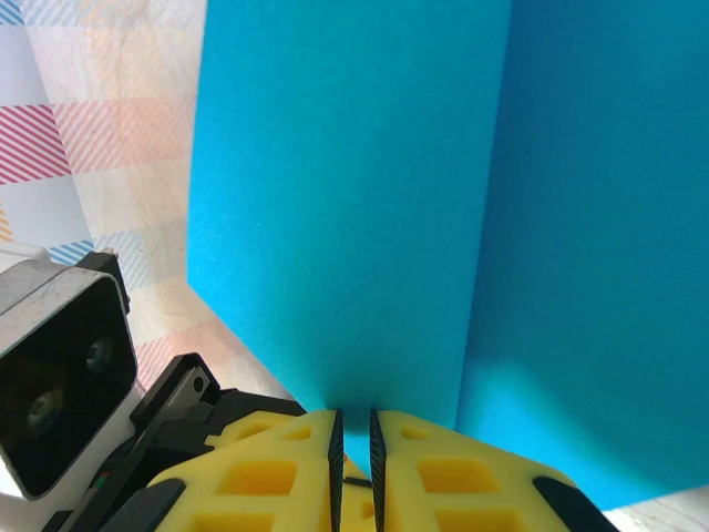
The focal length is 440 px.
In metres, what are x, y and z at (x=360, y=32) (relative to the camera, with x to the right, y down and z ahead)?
(0.002, -0.038, 0.069)

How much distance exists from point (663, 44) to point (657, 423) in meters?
0.062

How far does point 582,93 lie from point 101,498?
15.2 cm

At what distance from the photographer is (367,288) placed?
0.268 ft

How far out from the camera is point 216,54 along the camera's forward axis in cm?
7.2

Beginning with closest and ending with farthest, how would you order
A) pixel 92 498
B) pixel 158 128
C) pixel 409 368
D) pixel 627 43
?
pixel 627 43 < pixel 409 368 < pixel 92 498 < pixel 158 128

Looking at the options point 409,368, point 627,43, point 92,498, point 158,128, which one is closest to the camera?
point 627,43

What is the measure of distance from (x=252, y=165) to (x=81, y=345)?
0.071 metres

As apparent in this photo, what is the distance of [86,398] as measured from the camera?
0.113 meters

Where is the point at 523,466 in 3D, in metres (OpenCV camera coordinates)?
(0.026, 0.030, 0.065)

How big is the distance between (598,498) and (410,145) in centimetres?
8.3

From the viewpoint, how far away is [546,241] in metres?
0.081

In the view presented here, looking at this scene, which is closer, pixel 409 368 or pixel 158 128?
pixel 409 368

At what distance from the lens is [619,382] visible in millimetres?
79

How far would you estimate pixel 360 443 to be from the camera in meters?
0.095

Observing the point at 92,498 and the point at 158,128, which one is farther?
the point at 158,128

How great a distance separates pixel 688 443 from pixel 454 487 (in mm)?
42

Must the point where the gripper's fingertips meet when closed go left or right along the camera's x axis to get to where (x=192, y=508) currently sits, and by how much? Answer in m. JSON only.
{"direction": "left", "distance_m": 0.022}

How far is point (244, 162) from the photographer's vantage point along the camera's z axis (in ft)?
0.249

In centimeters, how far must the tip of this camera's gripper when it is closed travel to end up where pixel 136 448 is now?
8.3

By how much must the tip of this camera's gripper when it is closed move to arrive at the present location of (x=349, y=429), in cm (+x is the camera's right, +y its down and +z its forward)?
(-0.1, 0.0, 0.1)

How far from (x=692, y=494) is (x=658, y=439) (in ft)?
0.037

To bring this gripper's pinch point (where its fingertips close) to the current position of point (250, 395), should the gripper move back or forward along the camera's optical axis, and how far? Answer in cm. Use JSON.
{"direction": "forward", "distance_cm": 5.5}

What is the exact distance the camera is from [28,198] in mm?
534

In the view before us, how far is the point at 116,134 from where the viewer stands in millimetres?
303

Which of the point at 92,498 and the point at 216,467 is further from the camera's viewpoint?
the point at 92,498

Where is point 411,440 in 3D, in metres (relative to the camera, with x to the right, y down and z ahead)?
(0.011, 0.030, 0.075)
